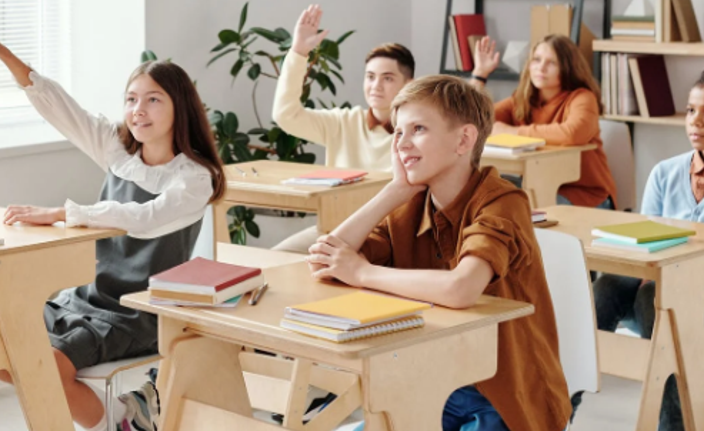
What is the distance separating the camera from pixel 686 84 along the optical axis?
5.32 meters

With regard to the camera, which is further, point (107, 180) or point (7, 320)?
point (107, 180)

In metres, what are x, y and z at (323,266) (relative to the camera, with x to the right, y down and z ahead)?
(-0.05, 0.09, 2.24)

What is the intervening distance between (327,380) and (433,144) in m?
1.05

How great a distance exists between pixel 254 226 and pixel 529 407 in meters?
2.93

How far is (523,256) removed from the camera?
7.00 ft

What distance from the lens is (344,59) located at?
226 inches

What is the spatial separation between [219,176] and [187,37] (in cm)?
206

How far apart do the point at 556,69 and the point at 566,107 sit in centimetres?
17

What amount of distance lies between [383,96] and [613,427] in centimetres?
127

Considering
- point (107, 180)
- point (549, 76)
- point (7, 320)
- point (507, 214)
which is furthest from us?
point (549, 76)

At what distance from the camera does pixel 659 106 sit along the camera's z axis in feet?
17.1

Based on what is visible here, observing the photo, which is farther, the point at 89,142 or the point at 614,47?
the point at 614,47

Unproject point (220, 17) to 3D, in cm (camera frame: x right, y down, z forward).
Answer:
(-54, -81, 509)

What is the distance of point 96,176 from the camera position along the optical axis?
4729 mm

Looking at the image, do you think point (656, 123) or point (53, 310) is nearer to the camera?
point (53, 310)

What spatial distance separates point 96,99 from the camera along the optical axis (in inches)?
194

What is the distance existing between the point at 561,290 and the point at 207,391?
28.6 inches

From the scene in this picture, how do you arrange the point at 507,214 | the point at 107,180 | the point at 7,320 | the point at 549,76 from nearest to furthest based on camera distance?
the point at 507,214, the point at 7,320, the point at 107,180, the point at 549,76

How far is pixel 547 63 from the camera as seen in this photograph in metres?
4.63

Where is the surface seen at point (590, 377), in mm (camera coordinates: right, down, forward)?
(463, 315, 2400)

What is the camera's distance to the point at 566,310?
2.44 meters

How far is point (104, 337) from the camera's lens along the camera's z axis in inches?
110
